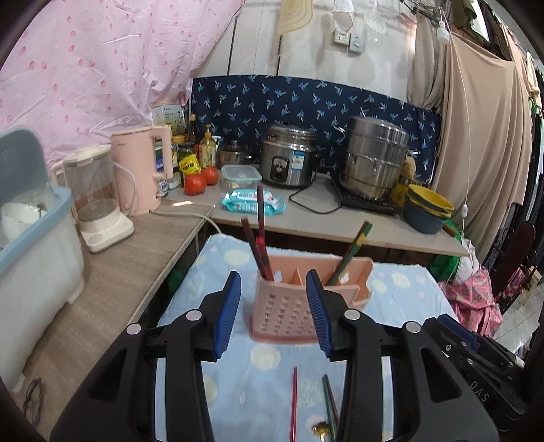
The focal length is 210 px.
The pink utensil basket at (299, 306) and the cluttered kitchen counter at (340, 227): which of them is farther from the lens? The more distant is the cluttered kitchen counter.
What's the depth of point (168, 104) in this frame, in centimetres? Somewhere near 86.1 centimetres.
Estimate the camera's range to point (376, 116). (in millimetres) Around 920 millimetres.
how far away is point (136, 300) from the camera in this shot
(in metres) Close to 0.286 metres.
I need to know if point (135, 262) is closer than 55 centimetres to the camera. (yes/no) yes
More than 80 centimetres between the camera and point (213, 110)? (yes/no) yes
